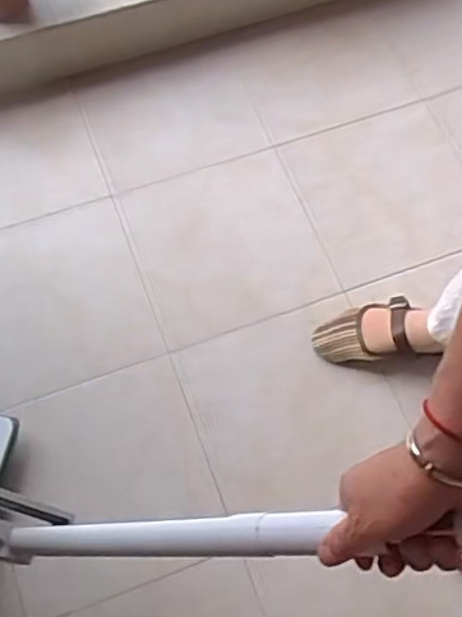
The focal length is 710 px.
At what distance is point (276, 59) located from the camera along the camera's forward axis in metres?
1.31

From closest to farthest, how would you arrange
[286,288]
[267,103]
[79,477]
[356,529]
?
[356,529], [79,477], [286,288], [267,103]

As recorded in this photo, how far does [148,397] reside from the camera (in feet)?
3.54

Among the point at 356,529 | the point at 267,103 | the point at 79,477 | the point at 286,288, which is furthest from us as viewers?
the point at 267,103

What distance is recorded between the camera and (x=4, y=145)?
1180mm

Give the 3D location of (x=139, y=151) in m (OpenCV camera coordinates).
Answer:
(-0.158, -0.273, 1.218)

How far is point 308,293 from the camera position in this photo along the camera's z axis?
114.9cm

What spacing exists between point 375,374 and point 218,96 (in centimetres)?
56.5

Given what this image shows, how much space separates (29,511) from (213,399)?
1.145ft

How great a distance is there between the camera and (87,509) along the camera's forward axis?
1.01 meters

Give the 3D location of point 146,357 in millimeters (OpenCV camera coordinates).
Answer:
(-131, 75, 1098)

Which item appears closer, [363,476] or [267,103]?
[363,476]

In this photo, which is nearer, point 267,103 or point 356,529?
point 356,529

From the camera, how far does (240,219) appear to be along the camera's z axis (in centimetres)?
119.0

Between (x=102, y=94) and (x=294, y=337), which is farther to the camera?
(x=102, y=94)

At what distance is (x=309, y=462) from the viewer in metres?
1.05

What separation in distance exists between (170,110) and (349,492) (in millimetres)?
943

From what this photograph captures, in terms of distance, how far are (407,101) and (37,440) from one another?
2.827 feet

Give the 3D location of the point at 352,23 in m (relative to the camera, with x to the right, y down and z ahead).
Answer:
(0.232, -0.544, 1.346)

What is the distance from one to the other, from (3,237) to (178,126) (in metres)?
0.36

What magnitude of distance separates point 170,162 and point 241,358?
1.200ft

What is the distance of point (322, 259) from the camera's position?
1174 mm

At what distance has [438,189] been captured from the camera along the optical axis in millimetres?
1235
